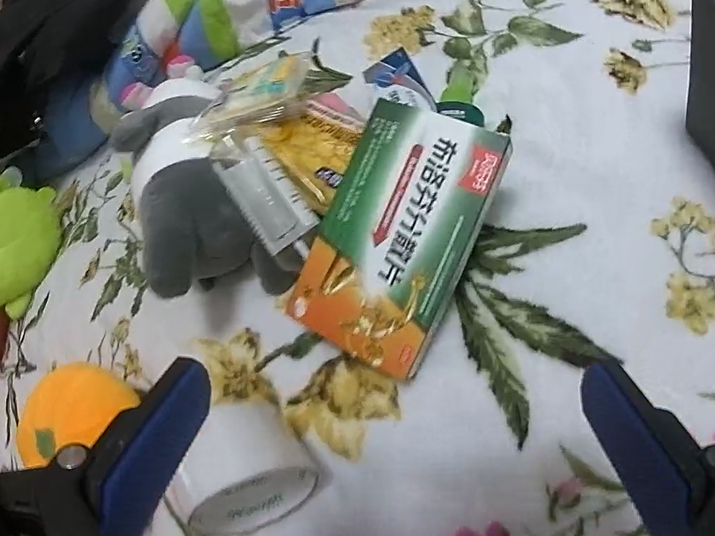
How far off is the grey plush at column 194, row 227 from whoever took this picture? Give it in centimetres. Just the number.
27.2
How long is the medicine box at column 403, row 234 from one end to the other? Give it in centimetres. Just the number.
14.5
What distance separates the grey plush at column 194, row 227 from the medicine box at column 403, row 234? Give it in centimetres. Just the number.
14.2
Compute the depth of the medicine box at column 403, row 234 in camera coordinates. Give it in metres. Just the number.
0.239
